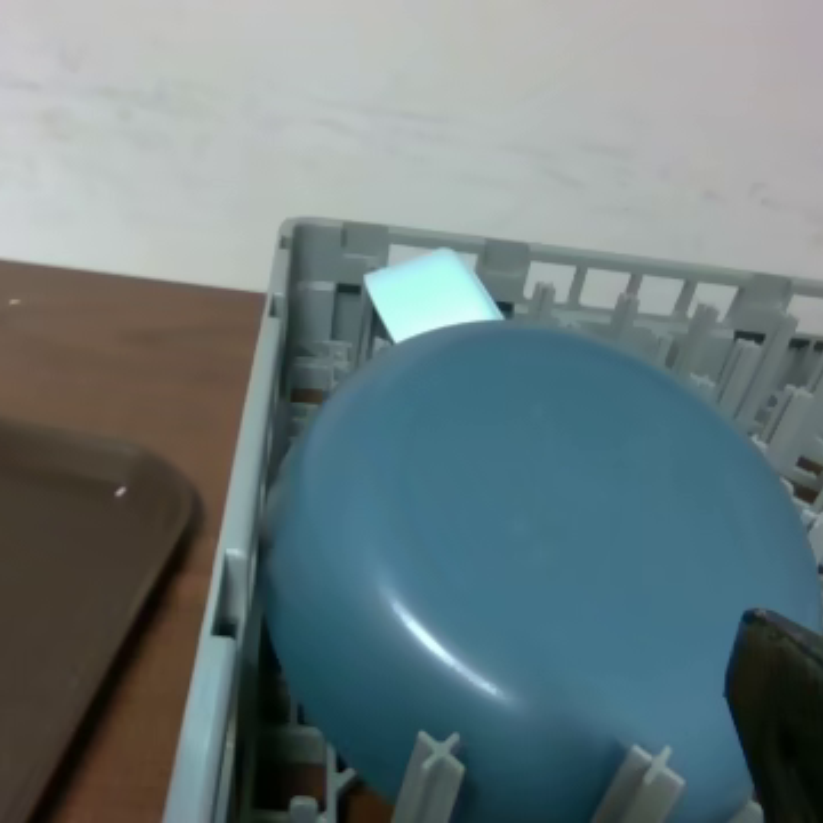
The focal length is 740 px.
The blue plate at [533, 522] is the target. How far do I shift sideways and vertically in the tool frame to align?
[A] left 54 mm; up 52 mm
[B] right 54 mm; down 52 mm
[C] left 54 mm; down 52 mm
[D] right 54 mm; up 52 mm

[B]

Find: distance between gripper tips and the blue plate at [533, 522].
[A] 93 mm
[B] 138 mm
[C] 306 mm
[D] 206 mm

[B]

